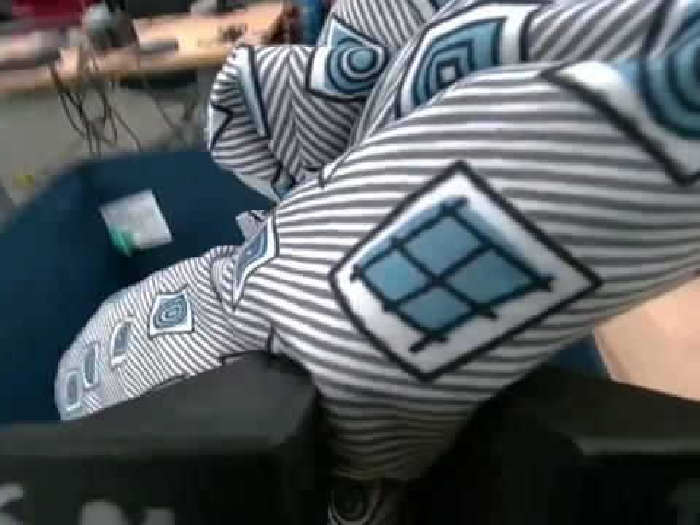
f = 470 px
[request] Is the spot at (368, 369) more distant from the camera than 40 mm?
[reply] Yes
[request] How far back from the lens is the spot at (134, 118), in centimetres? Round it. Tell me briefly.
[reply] The spot at (134, 118) sits 250 cm from the camera.
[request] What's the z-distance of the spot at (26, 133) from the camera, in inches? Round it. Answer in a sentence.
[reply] The estimated depth of the spot at (26, 133) from the camera is 115 in.
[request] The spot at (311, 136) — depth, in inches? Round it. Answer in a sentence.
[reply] The spot at (311, 136) has a depth from the camera of 4 in.
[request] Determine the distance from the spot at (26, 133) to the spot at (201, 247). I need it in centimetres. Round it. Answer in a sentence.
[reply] The direct distance between the spot at (26, 133) and the spot at (201, 247) works out to 334 cm.
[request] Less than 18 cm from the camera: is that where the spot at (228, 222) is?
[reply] No
